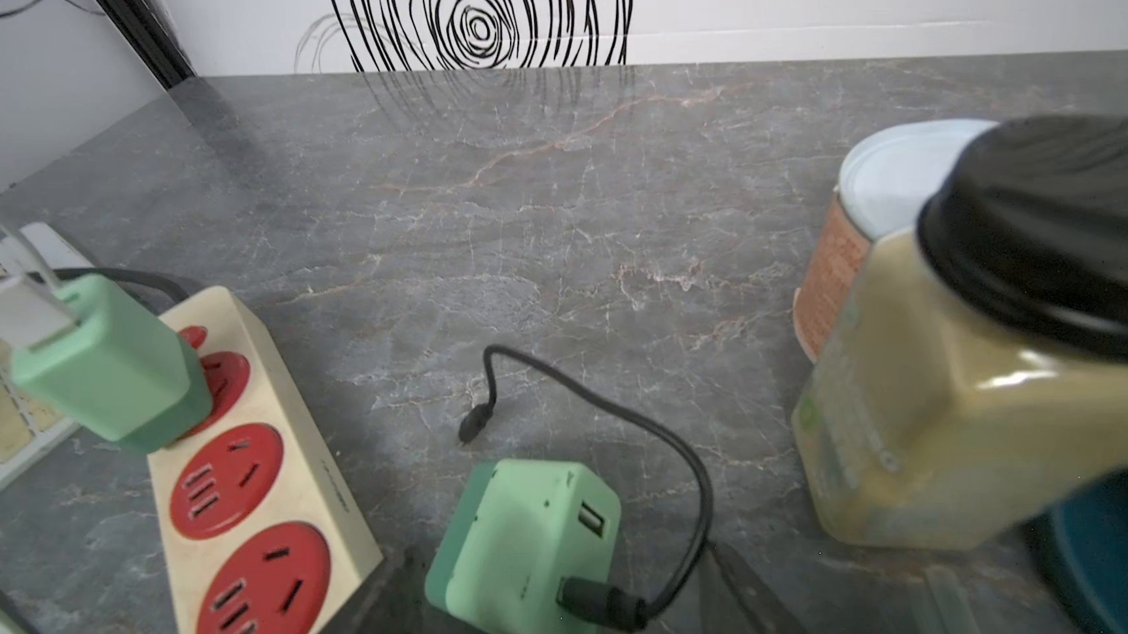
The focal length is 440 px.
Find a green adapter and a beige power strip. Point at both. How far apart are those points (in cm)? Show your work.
Green adapter: pixel (531, 533), depth ≈ 11.3 cm
Beige power strip: pixel (264, 571), depth ≈ 12.6 cm
Difference in the image plane ≈ 7.9 cm
Depth difference = 12.6 - 11.3 = 1.3 cm
Distance = sqrt(difference in the image plane^2 + depth difference^2) = sqrt(7.9^2 + 1.3^2) = 8.0 cm
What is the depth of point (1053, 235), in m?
0.063
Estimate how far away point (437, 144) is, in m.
0.332
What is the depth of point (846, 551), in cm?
13.2
